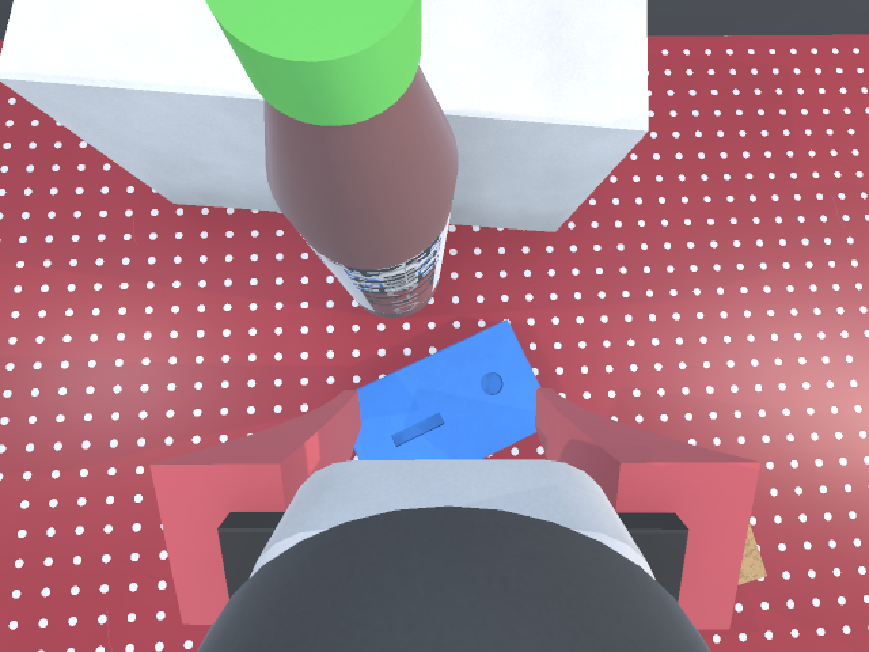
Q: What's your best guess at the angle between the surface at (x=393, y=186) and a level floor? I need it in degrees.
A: 70
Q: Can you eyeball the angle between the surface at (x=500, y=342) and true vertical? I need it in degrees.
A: 90
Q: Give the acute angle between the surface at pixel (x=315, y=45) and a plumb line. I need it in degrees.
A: 90
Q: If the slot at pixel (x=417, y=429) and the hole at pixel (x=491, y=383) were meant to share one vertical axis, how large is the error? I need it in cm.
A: 4
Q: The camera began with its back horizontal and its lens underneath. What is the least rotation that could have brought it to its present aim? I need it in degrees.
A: 8
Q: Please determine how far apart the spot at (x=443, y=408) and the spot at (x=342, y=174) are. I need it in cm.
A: 13
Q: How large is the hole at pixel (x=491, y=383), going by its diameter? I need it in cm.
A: 1
